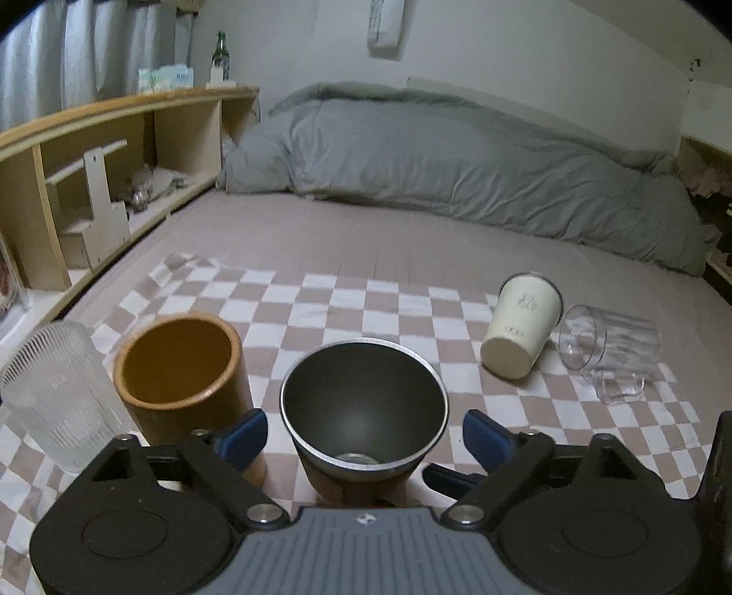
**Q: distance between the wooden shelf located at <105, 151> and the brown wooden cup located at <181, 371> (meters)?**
Approximately 0.545 meters

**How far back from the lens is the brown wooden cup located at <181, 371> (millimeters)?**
Approximately 182 millimeters

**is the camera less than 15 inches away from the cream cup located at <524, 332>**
Yes

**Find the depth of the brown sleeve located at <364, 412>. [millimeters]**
Approximately 205 millimeters

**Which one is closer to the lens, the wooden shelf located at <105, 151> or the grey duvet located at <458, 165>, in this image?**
The wooden shelf

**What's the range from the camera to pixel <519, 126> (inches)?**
Approximately 38.4 inches

